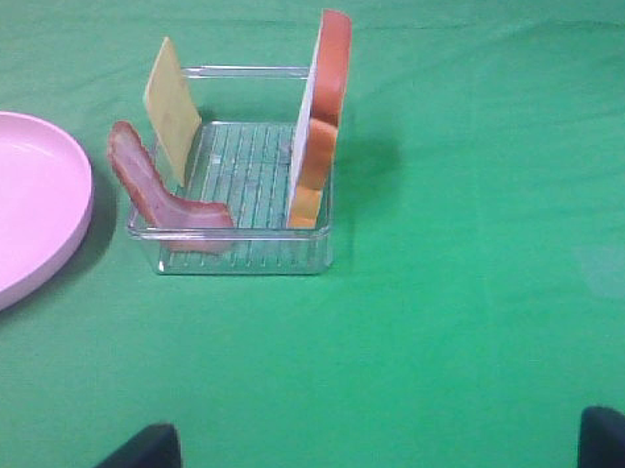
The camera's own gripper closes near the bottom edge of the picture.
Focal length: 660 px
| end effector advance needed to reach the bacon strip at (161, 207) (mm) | 356 |
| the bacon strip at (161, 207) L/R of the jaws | left |
